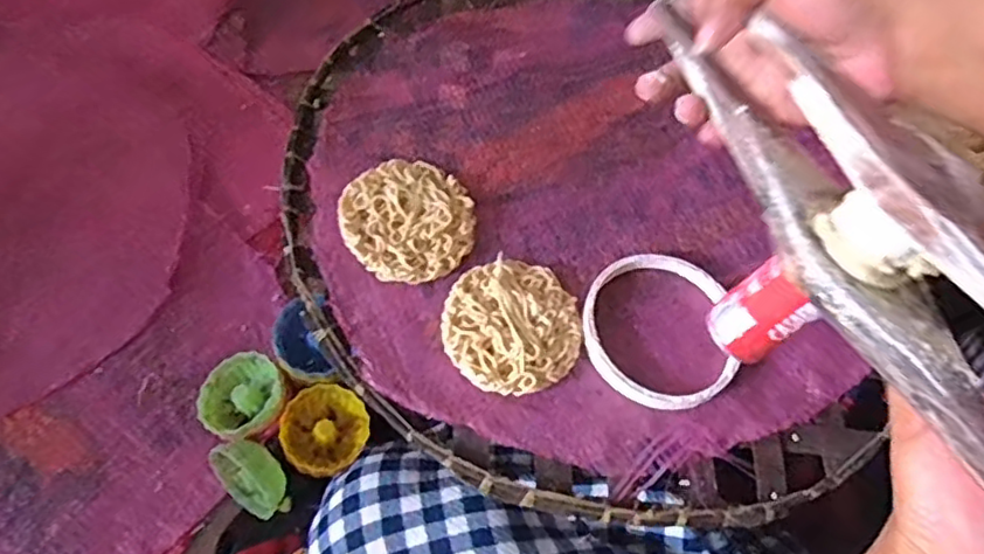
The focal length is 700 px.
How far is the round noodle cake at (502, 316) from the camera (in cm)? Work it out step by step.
Edges: (501, 252), (501, 395)
Real span ~ 7.5 cm
Apparent span = 395 - 252 = 143 px
Depth = focal length * real span / apparent span = 700 * 7.5 / 143 = 36.7 cm
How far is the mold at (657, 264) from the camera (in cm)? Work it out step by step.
Edges: (589, 360), (738, 361)
Real span ~ 8.1 cm
Apparent span = sqrt((738 - 589)**2 + (361 - 360)**2) = 149 px
Depth = focal length * real span / apparent span = 700 * 8.1 / 149 = 38.1 cm
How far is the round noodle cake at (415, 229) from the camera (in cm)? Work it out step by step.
Edges: (337, 222), (476, 222)
Real span ~ 7.8 cm
Apparent span = 476 - 337 = 139 px
Depth = focal length * real span / apparent span = 700 * 7.8 / 139 = 39.3 cm
